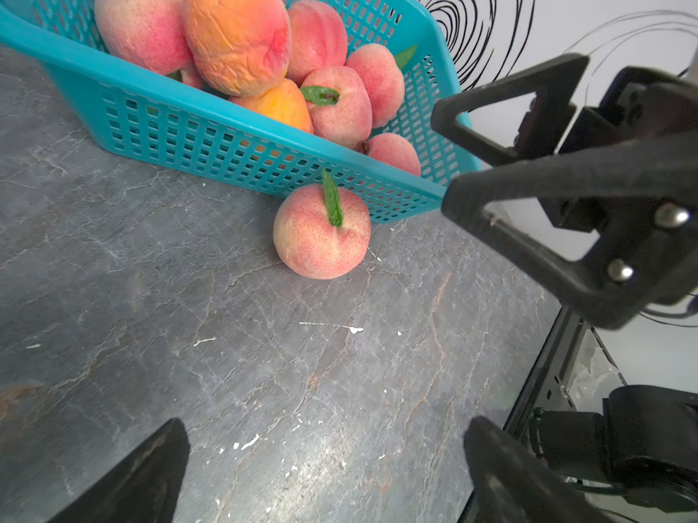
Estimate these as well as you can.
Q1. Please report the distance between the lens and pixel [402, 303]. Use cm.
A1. 32.9 centimetres

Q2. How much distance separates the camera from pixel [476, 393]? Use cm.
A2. 34.7 centimetres

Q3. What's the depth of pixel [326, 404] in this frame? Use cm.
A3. 24.0 centimetres

